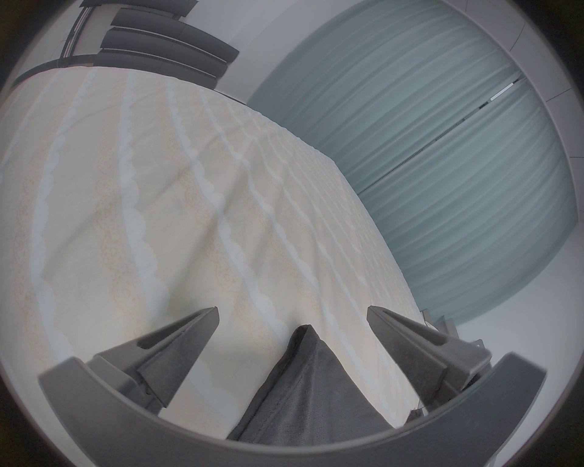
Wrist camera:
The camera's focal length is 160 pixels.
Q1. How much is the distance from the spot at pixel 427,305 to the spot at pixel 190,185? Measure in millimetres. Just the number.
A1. 1927

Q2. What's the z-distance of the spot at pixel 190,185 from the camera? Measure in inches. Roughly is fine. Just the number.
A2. 5

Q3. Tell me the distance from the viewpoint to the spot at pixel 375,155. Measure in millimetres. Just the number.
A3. 1069

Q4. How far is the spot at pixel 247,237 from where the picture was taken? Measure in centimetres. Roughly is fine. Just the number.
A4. 16

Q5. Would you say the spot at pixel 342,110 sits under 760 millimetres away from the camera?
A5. No.

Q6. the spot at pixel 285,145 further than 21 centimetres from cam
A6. Yes.

